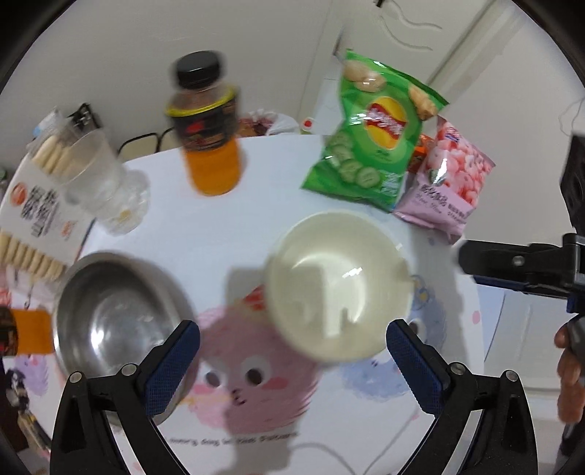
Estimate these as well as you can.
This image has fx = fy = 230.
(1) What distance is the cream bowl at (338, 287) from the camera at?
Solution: It's 19.8 cm away.
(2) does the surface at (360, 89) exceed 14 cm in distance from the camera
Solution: Yes.
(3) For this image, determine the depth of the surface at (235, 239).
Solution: Depth: 25.1 cm.
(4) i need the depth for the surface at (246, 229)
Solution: It's about 25.6 cm away.
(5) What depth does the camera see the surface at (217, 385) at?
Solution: Around 20.8 cm.
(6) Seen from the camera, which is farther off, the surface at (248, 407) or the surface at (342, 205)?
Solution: The surface at (342, 205), it's more distant.
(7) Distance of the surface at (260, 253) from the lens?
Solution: The camera is 25.2 cm from the surface at (260, 253).
